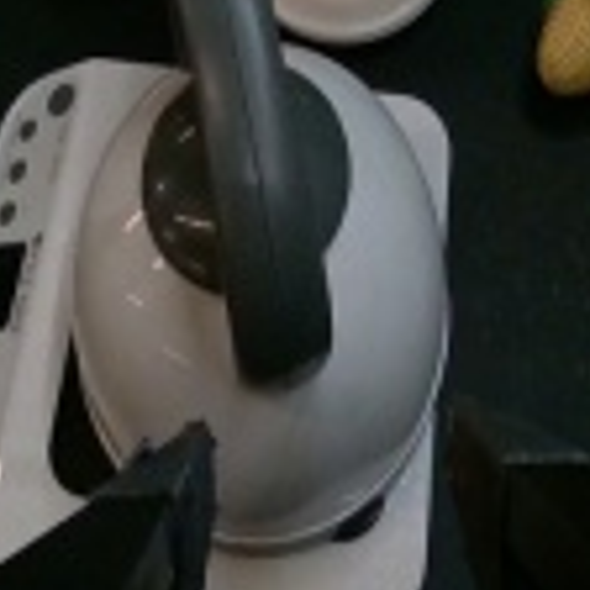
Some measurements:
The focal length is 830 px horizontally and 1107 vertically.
Seen from the camera, point (366,429) lies at a depth of 22.9 cm.
Point (244,118) sits 18.5 cm from the camera.
From the viewpoint of this photo, point (2,50) is 38.9 cm away.
The depth of point (482,39) is 35.8 cm.
